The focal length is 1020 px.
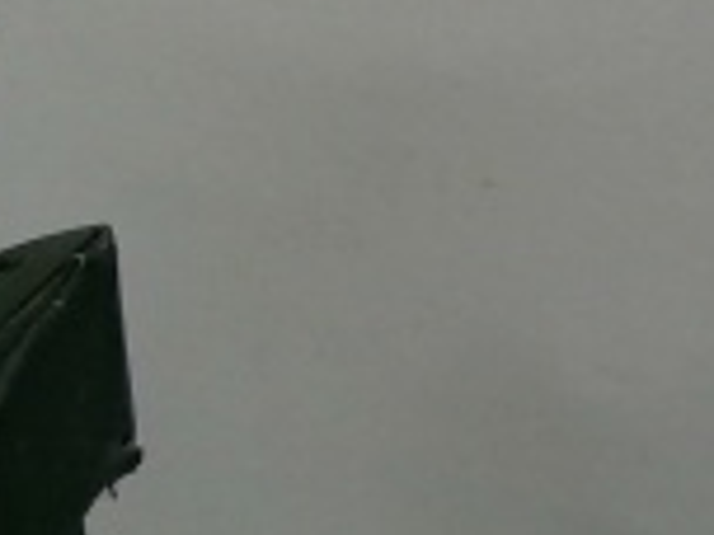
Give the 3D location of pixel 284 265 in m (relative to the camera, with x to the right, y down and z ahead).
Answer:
(-0.011, -0.001, 0.163)

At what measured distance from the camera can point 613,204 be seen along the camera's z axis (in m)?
0.166

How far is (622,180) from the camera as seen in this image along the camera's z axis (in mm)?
168

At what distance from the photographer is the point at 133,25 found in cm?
19.0

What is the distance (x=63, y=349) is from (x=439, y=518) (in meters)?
0.072

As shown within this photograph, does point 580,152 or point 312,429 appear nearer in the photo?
point 312,429

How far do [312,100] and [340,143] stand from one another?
0.034 feet

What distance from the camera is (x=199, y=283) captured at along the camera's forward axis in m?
0.162

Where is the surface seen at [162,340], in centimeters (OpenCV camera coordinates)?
(-2.8, 1.1, 15.7)

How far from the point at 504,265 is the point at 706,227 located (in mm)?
35

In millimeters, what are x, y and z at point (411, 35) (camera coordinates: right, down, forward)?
(10, -43, 187)

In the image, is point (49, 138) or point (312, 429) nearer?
point (312, 429)

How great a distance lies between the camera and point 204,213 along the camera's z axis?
0.168 m

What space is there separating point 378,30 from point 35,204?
67 mm

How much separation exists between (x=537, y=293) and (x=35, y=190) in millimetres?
83

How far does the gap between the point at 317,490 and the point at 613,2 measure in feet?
0.353

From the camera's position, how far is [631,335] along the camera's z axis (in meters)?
0.154

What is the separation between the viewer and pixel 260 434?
14.9cm

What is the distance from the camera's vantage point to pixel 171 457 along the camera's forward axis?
0.484 feet

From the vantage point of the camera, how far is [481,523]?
14.1 centimetres
